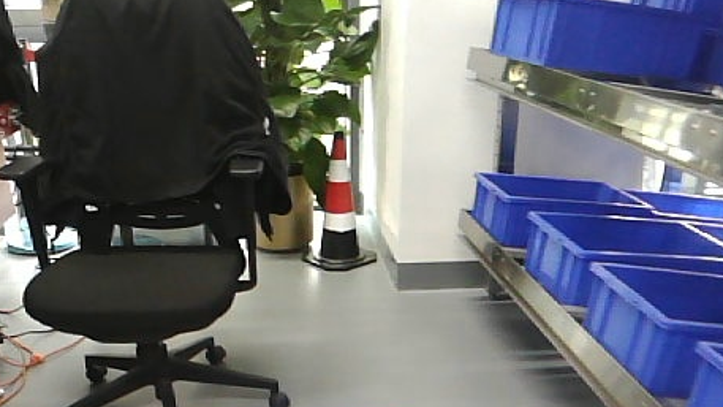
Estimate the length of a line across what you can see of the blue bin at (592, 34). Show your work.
Real size: about 53.1 cm
Edges: (496, 22), (699, 48)
Size in pixels = sqrt((699 - 496)^2 + (48 - 22)^2) = 205 px
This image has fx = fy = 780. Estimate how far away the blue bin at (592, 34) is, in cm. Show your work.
Distance from the camera = focal length * real size / size in pixels = 780 * 53.1 / 205 = 202.0 cm
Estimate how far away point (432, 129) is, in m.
2.64
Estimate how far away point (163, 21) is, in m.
2.00
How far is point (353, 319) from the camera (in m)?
2.69
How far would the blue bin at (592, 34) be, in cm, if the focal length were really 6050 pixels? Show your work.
Distance from the camera = focal length * real size / size in pixels = 6050 * 53.1 / 205 = 1567.1 cm
